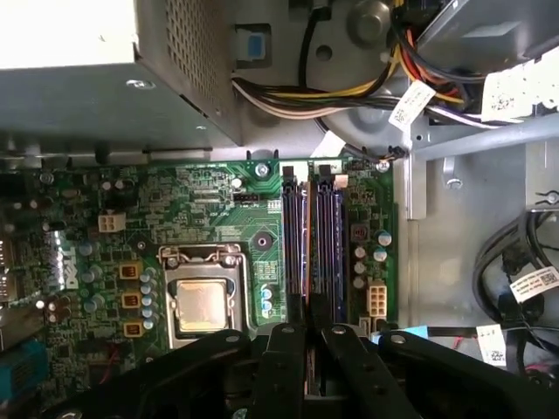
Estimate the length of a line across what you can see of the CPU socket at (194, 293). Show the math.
Actual size: about 5.0 cm
Opposite edges: (166, 297), (246, 288)
Size in the image = sqrt((246 - 166)^2 + (297 - 288)^2) = 81 px
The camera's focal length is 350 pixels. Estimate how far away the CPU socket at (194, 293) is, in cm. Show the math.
Distance from the camera = focal length * actual size / size in the image = 350 * 5.0 / 81 = 21.6 cm
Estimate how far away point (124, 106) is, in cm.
9.8
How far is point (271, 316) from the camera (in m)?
0.215
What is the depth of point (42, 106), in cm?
9.6
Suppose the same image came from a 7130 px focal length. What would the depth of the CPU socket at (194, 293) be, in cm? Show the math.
Distance from the camera = focal length * actual size / size in the image = 7130 * 5.0 / 81 = 440.1 cm
